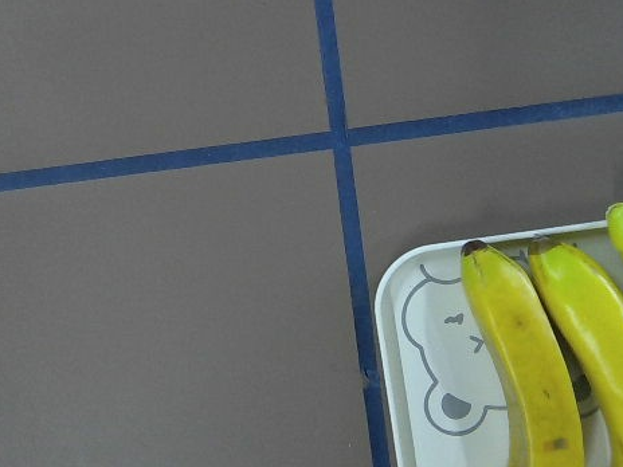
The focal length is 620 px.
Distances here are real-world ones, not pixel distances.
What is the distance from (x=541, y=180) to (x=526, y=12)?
0.091m

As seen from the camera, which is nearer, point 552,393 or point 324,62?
point 552,393

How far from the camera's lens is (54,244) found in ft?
1.138

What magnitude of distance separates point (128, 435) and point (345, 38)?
0.254 metres

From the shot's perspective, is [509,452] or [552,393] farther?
[509,452]

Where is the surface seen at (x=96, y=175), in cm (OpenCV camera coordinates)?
(-12.0, -3.3, 34.4)

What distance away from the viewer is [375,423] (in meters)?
0.355

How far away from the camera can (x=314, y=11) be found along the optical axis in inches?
13.23

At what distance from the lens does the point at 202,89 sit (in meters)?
0.340

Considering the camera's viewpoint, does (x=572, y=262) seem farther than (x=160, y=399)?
No

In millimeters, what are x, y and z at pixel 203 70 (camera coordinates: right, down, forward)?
(-59, -90, 339)

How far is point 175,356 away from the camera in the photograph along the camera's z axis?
1.155 feet

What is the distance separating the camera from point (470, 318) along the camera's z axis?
1.147 ft

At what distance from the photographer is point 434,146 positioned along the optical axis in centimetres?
34.3

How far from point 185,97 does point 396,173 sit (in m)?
0.123

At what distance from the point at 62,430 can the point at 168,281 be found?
0.106 metres

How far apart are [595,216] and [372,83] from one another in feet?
0.467

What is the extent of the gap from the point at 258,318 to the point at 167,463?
9.9 centimetres

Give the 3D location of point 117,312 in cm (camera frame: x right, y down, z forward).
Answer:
(-10.9, 4.4, 35.0)

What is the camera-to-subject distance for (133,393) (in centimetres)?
35.4

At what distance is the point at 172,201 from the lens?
34.5cm
